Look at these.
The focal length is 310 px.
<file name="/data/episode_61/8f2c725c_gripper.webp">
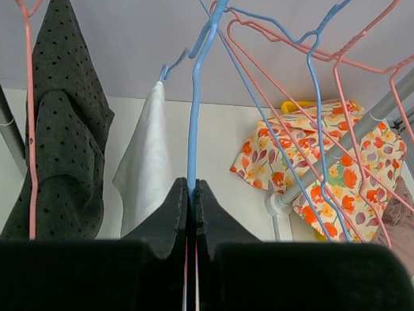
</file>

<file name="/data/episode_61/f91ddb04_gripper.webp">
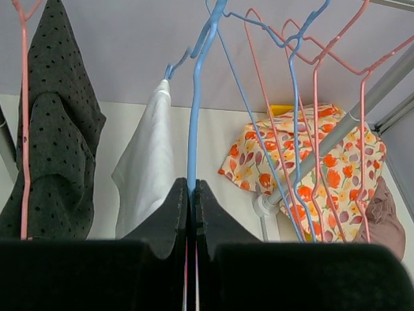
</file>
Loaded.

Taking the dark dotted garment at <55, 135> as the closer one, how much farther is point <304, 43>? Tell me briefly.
Just about 0.349 m.
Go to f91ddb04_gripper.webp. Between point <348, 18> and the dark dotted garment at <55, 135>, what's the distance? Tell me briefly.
About 0.623 m.
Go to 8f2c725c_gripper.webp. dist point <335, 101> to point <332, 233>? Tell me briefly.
Somewhere around 0.366 m.
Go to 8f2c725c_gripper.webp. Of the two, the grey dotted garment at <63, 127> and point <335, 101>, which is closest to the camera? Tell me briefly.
The grey dotted garment at <63, 127> is the nearer one.
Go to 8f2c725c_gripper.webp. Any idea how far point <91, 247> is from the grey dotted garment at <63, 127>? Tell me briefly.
approx 0.346 m
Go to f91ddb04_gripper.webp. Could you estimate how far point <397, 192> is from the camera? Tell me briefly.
About 0.889 m from the camera.
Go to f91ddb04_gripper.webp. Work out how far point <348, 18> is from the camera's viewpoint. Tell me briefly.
Approximately 0.650 m.
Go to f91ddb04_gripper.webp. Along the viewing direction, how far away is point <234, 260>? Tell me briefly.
It's about 0.035 m away.
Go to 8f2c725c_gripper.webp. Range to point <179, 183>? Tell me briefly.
Somewhere near 0.134 m.
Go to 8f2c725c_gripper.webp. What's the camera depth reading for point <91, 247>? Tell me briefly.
0.033 m from the camera.
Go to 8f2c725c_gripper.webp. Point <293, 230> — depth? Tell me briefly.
Roughly 0.706 m from the viewpoint.
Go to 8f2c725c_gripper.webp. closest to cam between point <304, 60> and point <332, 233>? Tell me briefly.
Point <332, 233> sits closer.
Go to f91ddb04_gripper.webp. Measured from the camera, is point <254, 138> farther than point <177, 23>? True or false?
true
